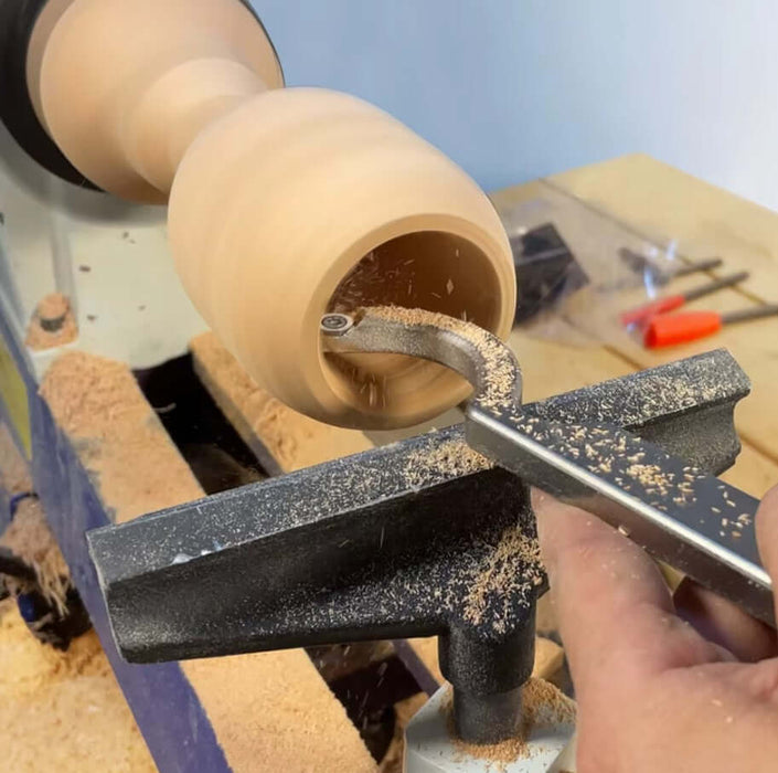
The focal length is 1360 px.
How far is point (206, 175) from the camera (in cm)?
50.3
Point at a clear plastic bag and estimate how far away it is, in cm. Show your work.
Location: (581, 267)
Opposite edges: (505, 230), (649, 300)
Size in pixels = sqrt((649 - 505)**2 + (300 - 230)**2) = 160 px
Real size ~ 11.0 cm
Distance from the camera = focal length * real size / size in pixels = 1360 * 11.0 / 160 = 93.5 cm
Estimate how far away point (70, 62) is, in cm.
60.4
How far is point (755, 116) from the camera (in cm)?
118.6
